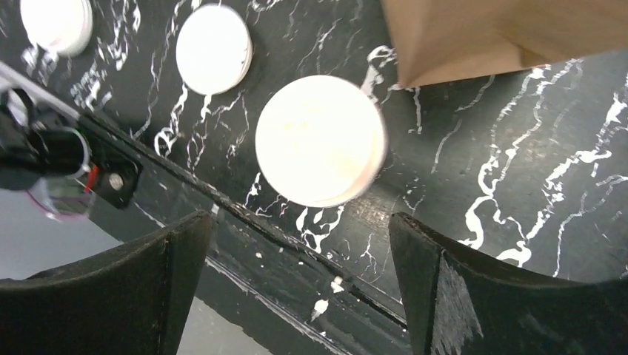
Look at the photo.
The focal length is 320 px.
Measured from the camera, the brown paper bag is 0.180 m away.
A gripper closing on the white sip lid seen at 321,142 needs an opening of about 0.086 m.
